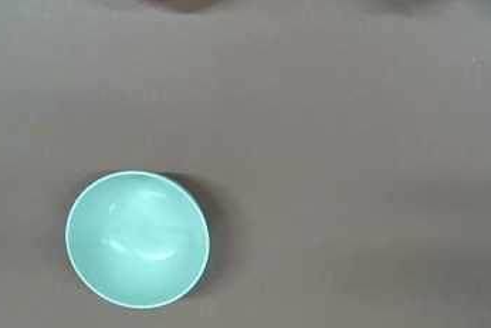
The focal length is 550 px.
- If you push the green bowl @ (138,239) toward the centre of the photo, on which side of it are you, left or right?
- Left.
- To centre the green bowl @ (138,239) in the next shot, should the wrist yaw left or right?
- Left.
